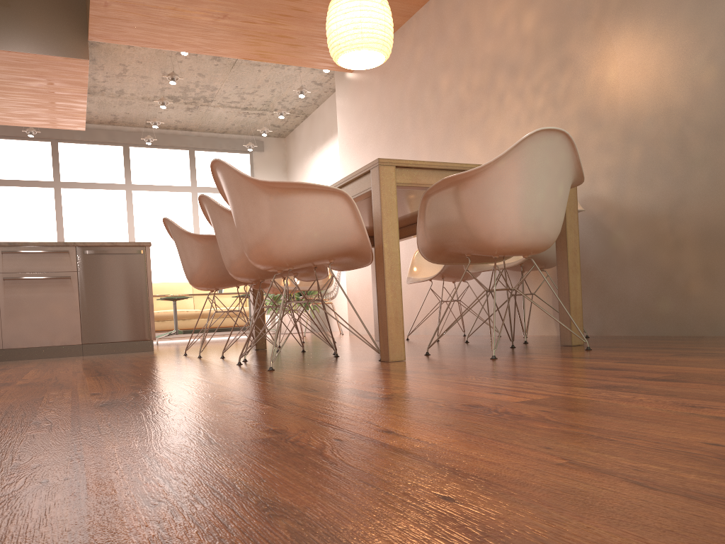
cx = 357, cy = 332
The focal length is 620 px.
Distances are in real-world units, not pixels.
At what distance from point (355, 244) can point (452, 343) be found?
1.41 meters

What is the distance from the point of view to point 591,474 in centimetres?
68

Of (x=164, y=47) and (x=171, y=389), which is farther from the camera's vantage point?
(x=164, y=47)

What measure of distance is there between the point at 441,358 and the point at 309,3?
3884 mm

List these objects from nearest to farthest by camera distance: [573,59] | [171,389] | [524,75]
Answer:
[171,389]
[573,59]
[524,75]

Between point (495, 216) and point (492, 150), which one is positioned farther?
point (492, 150)

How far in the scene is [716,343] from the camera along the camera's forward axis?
8.32ft

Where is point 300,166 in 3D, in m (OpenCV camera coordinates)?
(-0.95, -2.75, 10.33)

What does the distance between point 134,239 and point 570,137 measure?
8716 mm

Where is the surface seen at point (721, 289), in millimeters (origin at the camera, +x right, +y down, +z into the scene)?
(1760, -210, 3023)

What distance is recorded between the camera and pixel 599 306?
12.2ft

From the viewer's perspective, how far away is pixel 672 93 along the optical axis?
3.20 meters

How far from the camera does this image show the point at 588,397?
1259 mm

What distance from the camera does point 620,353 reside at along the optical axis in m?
2.30

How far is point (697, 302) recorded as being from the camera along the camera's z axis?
10.3 feet

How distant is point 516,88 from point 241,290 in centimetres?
592

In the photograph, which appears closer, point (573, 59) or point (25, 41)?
point (573, 59)

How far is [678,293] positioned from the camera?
3238 mm

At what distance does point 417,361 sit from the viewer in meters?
2.46

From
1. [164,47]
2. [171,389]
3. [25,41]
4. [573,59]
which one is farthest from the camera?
[164,47]

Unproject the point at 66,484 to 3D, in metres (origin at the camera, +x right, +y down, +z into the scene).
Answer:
(-0.36, 0.19, 0.76)

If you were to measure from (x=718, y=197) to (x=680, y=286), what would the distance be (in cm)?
47

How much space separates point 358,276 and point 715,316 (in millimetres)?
4172
